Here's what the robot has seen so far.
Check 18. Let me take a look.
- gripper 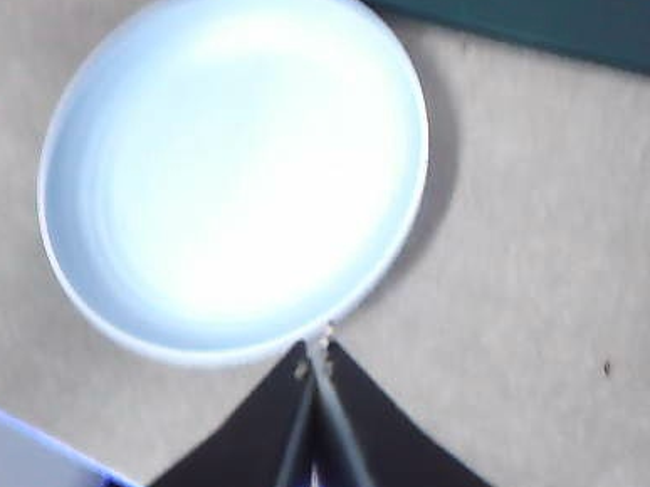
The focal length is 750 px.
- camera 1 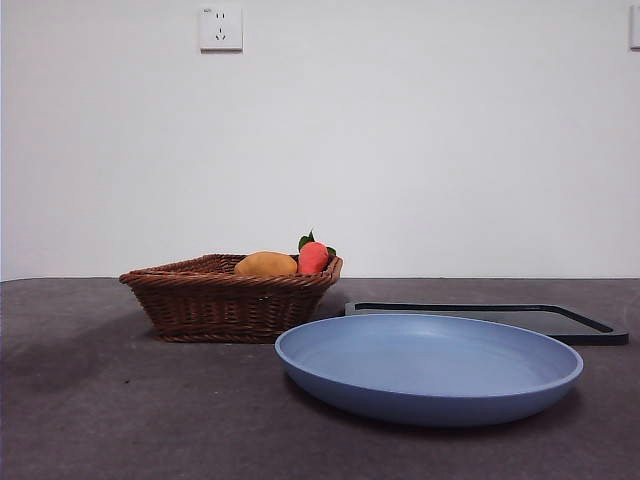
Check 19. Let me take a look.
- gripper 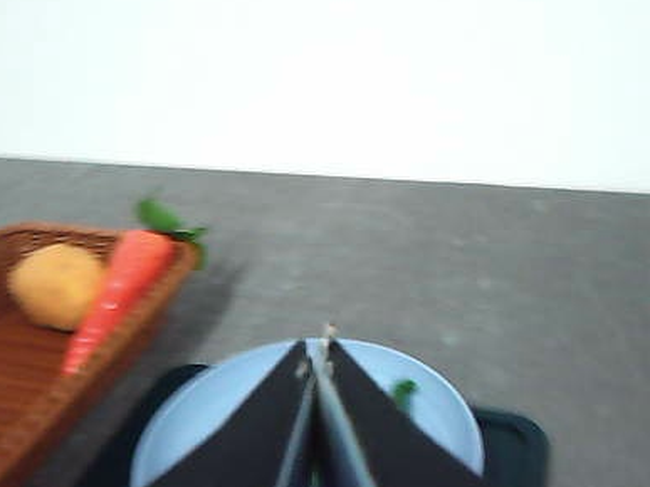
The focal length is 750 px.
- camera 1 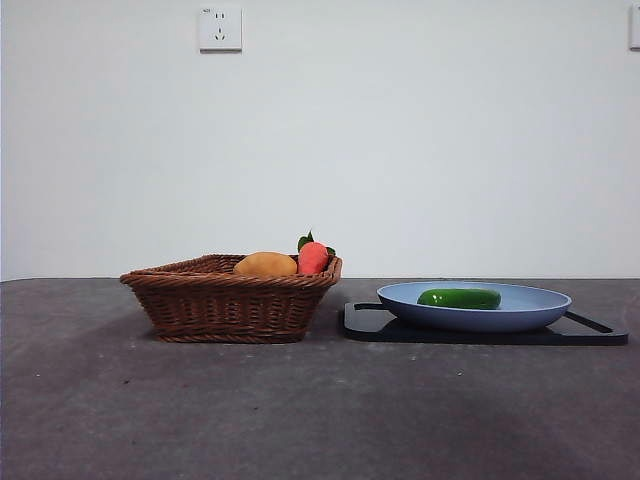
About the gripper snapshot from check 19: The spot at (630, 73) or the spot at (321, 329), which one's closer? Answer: spot at (321, 329)
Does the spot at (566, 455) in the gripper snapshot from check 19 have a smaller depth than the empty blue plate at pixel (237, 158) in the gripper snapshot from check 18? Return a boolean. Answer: False
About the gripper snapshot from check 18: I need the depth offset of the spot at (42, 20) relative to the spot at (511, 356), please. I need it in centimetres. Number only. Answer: 11.7
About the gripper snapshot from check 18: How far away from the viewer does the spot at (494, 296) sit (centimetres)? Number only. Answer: 33.6
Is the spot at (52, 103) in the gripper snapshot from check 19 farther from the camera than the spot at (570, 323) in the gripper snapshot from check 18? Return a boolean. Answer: True
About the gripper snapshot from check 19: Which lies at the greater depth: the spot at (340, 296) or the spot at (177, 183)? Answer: spot at (177, 183)
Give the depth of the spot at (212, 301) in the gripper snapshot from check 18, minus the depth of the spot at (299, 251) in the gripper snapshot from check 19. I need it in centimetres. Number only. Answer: -33.3
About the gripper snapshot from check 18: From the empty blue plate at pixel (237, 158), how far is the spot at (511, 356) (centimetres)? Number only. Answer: 16.6
